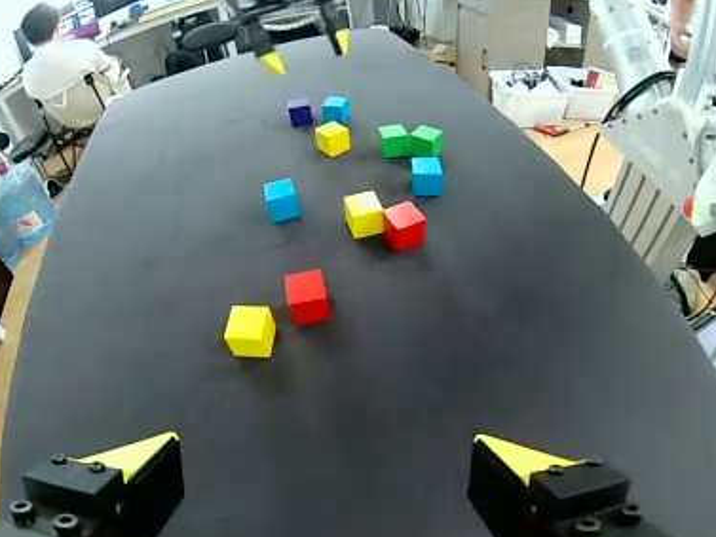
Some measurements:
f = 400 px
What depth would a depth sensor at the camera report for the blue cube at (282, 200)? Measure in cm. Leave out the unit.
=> 39.3
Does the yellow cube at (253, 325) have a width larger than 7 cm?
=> No.
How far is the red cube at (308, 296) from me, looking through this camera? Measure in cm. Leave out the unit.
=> 31.2
